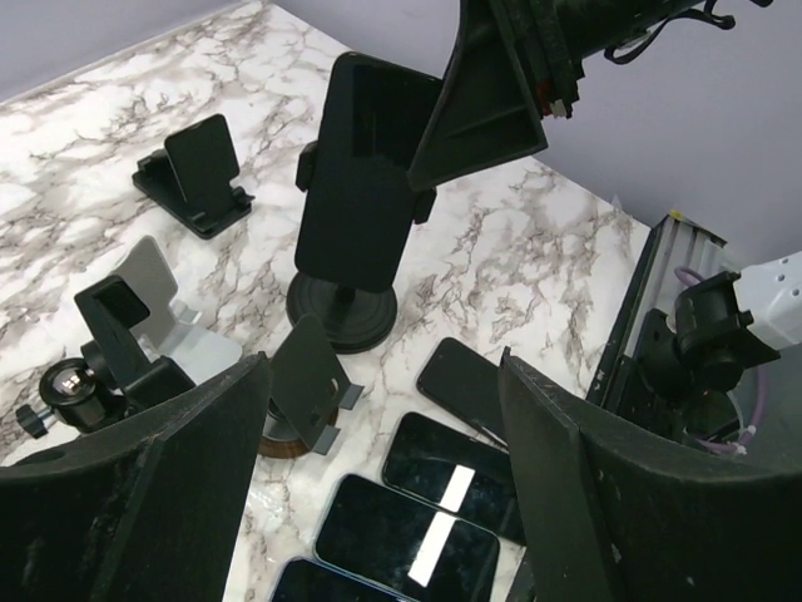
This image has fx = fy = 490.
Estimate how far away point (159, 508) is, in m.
0.082
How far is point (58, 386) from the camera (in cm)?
23.3
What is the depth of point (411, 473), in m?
0.421
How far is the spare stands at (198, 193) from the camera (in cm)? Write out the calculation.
Real size ~ 10.8 cm
Edge pixels: (171, 134), (217, 233)
Size in pixels = sqrt((217 - 171)**2 + (233 - 134)**2) = 109 px
Depth = focal length * real size / size in pixels = 490 * 10.8 / 109 = 48.6 cm
